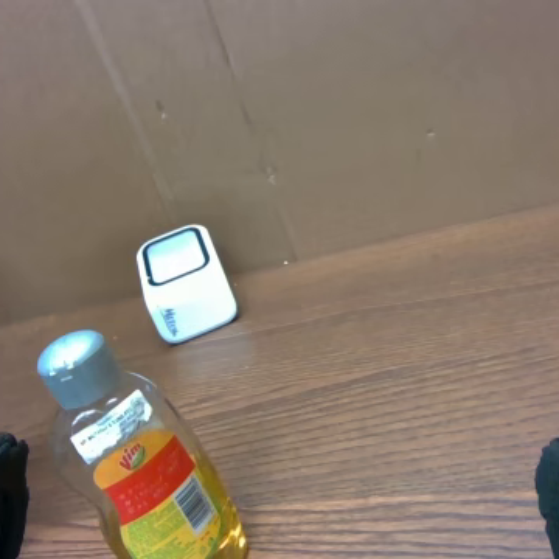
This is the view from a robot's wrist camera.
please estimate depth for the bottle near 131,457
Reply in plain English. The depth of the bottle near 131,457 is 22.7 cm.
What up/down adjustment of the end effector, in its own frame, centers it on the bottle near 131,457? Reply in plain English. The up/down move of the end effector in its own frame that lines it up with the bottle near 131,457 is 9.7 cm down.
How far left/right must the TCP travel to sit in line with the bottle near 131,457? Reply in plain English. Seen from the wrist camera, the bottle near 131,457 is offset from the fingertips by 7.6 cm left.
